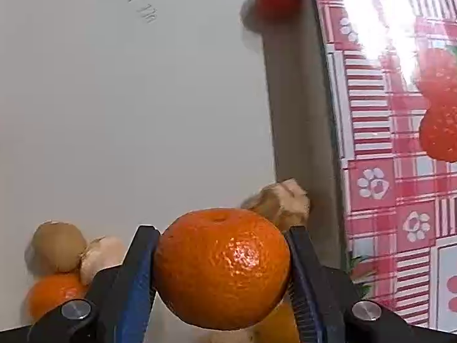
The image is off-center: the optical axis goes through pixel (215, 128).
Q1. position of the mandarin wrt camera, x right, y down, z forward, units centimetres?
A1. -0.1, 3.3, 9.6

